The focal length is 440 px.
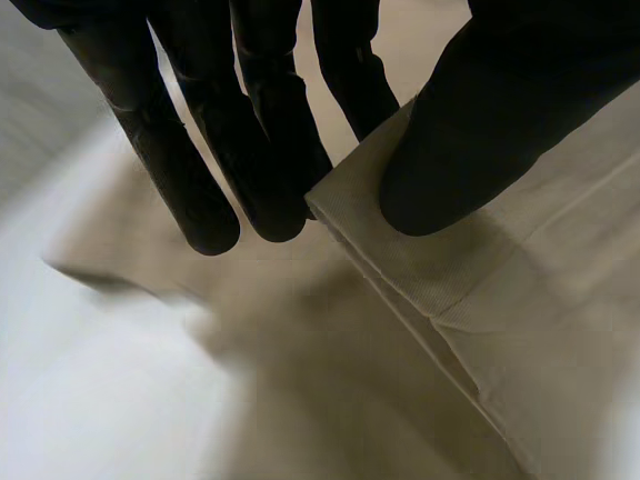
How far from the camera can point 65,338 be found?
1.073 feet

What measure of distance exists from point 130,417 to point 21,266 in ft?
0.85

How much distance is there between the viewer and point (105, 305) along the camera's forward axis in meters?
0.34

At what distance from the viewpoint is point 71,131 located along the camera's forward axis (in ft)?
2.28

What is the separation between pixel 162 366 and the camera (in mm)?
286

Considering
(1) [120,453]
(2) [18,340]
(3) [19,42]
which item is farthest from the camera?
(3) [19,42]

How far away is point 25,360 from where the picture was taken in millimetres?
327

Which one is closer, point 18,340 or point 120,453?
point 120,453

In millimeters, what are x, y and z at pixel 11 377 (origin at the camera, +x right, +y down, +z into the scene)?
(-226, 101, 321)

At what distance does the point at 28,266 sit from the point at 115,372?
21.2cm

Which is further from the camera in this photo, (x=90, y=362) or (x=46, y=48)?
(x=46, y=48)

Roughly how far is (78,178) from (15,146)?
0.724 ft

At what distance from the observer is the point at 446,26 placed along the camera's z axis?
371 millimetres

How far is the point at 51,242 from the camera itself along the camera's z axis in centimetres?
43.8

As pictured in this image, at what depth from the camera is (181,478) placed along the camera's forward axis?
0.789 feet

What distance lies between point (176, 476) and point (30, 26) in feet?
2.24

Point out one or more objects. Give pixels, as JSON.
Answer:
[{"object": "tan hem", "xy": [418, 263]}]

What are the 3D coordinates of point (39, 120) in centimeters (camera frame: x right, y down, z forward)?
(-42.6, -18.1, 66.7)
